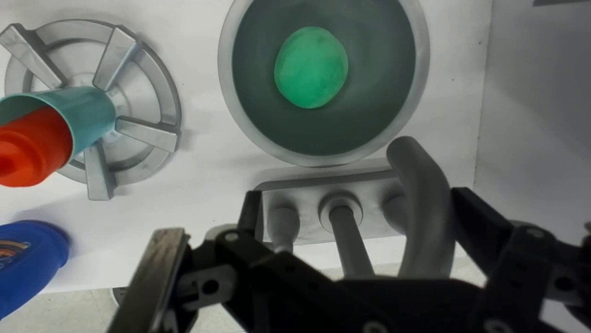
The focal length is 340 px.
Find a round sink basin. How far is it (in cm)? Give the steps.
Position in the image: (418, 92)
Edge pixels: (220, 83), (425, 83)
Apparent size = 425 − 220 = 205 px
Real size ≈ 16.6 cm
Distance = focal length × real size ÷ apparent size = 340 × 16.6 ÷ 205 = 27.5 cm
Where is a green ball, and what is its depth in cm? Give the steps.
Position in the image: (311, 66)
Edge pixels: (282, 95), (337, 40)
Apparent size = √((337 − 282)² + (95 − 40)²) = 78 px
Real size ≈ 6.5 cm
Distance = focal length × real size ÷ apparent size = 340 × 6.5 ÷ 78 = 28.3 cm
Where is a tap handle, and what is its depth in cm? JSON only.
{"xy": [282, 224], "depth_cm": 29.3}
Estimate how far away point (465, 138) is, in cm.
30.0
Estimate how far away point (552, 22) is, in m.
0.198
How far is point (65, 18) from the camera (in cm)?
26.9
